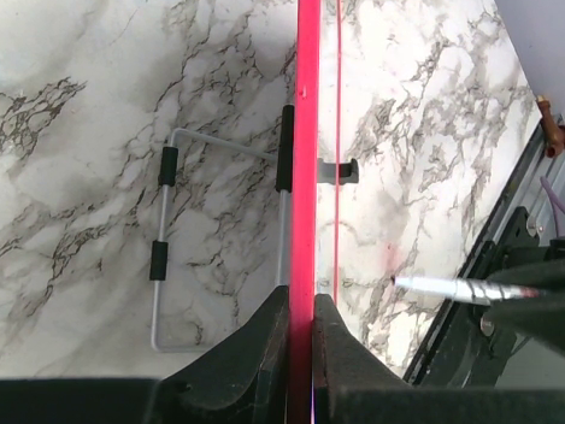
Depth order question: does point column 441, row 252 come after point column 257, row 42 going away from the camera? Write 1 for yes and 0 for no.

1

How far back from the lens is point column 125, row 133?

Looks like 32.2 cm.

Depth reading at point column 436, row 127?

Its depth is about 53.8 cm.

